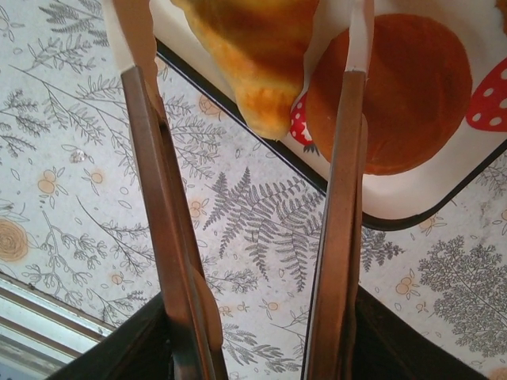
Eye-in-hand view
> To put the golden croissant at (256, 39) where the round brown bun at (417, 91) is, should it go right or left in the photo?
right
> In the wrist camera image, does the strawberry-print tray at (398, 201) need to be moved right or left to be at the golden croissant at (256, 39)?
left
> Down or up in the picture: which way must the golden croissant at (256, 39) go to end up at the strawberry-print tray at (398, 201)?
down
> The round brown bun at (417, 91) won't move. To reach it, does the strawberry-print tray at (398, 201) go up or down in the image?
up
